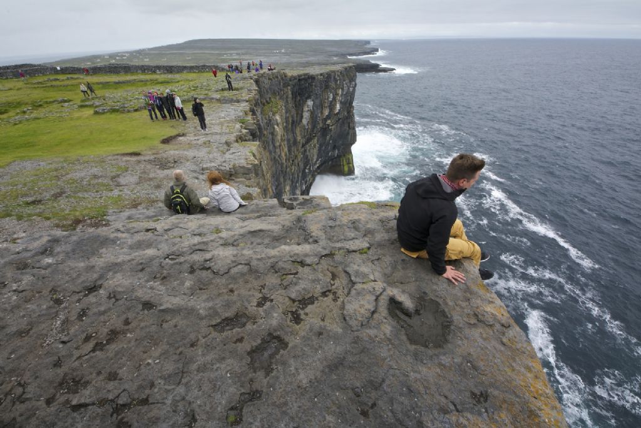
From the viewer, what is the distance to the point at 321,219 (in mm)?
8211

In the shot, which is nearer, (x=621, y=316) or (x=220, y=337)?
(x=220, y=337)

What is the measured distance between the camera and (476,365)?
184 inches

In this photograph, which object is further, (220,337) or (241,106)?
(241,106)

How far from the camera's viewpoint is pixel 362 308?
553 cm

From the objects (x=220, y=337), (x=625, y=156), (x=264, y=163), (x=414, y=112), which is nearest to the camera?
(x=220, y=337)

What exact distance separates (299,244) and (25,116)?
31.5m

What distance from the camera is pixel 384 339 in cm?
503

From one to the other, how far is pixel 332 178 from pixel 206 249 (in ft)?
147

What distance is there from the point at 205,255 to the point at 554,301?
28.5 meters

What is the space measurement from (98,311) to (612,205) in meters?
48.7

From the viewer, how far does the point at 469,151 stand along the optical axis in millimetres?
51500

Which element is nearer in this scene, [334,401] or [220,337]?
[334,401]

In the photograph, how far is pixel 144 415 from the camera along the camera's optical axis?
4.05 m

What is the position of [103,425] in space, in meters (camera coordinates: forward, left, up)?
(3.94, 2.83, -2.76)

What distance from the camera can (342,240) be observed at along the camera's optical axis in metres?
7.36

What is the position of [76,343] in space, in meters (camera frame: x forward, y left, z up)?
(4.88, 3.95, -2.08)

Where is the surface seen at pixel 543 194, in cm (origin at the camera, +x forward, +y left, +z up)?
(3862, -2854, 248)

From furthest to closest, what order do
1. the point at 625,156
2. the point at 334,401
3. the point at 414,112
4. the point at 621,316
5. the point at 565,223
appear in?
the point at 414,112 > the point at 625,156 > the point at 565,223 > the point at 621,316 > the point at 334,401

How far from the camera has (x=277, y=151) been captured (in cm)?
2855

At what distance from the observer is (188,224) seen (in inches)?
335

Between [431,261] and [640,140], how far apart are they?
7523 cm

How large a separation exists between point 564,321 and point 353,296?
84.3 ft
